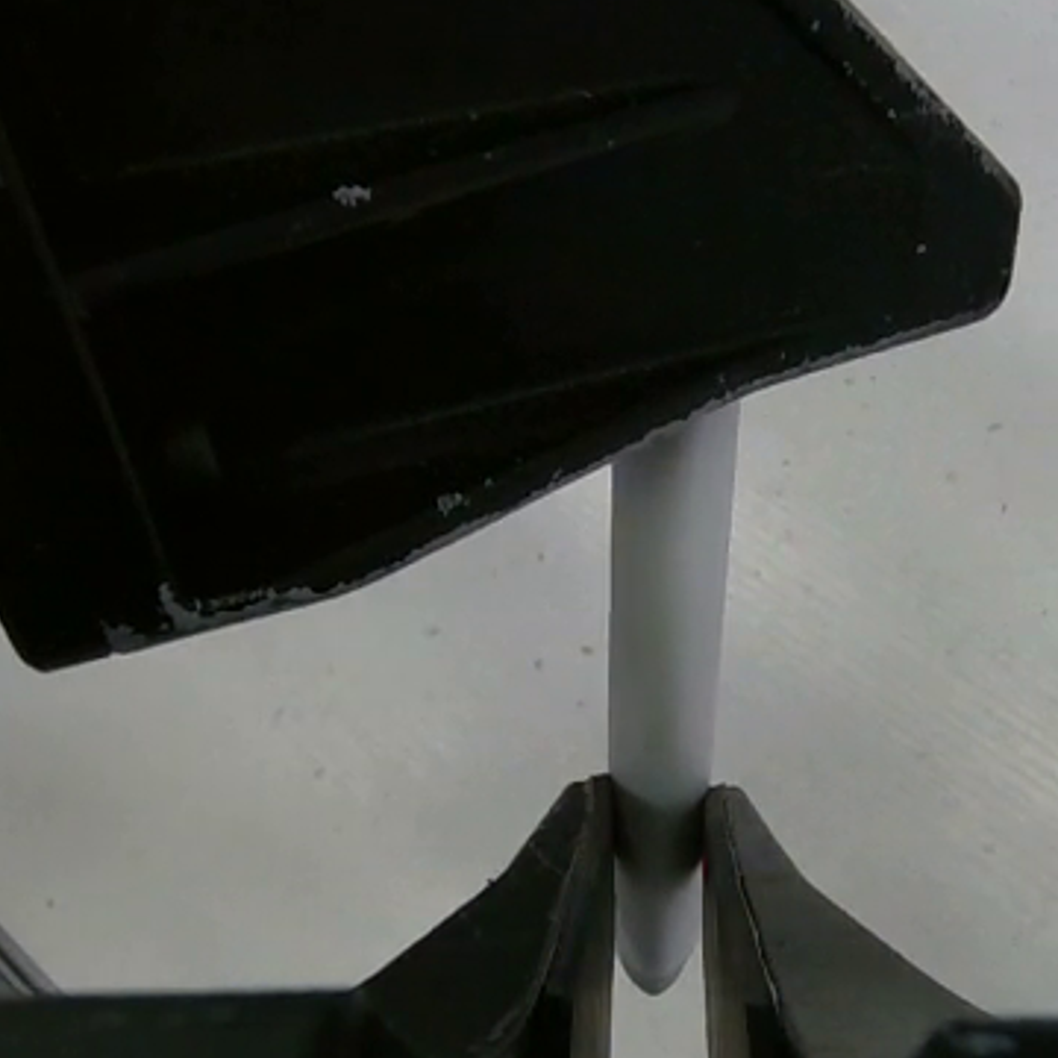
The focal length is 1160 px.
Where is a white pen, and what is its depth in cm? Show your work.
Pixel: (671, 612)
Opposite edges: (608, 693), (714, 700)
Size in pixels = sqrt((714 - 608)^2 + (700 - 693)^2) = 106 px
True size: about 1.2 cm
Distance = focal length * true size / size in pixels = 1160 * 1.2 / 106 = 13.1 cm
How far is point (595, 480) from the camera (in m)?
0.35
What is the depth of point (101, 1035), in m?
0.03
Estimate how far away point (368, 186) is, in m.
0.07
